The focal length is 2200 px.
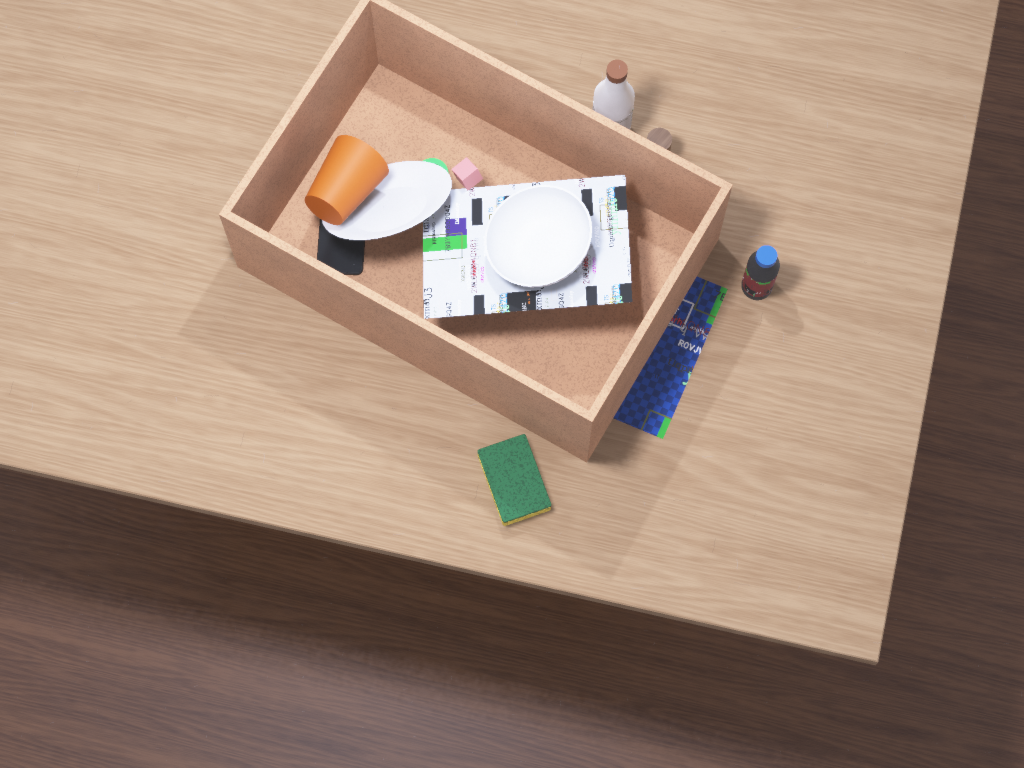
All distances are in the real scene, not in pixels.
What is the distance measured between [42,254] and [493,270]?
69.2 cm

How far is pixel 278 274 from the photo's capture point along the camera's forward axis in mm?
3201

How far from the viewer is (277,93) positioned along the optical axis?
3.37m

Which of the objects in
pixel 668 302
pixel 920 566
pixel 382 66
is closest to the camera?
pixel 668 302

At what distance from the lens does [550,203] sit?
10.344 ft

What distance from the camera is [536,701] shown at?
3.85 meters

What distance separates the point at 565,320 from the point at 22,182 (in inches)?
33.39

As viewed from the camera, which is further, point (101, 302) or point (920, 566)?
point (920, 566)

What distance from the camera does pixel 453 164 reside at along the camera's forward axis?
333.7 cm

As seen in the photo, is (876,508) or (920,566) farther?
(920,566)

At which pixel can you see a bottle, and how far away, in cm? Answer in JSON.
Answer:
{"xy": [760, 273], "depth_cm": 318.1}

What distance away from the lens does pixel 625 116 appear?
3233 millimetres

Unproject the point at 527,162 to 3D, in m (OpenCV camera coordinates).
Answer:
(0.023, -0.335, 3.338)

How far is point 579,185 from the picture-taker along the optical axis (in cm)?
320.0

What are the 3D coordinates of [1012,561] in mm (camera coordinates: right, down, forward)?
(889, 315, 3917)

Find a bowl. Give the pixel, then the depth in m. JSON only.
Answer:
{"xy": [538, 236], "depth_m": 3.159}

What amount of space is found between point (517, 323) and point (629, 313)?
6.57 inches

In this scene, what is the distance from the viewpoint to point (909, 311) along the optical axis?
3274 millimetres

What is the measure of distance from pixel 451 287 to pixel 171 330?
437 mm
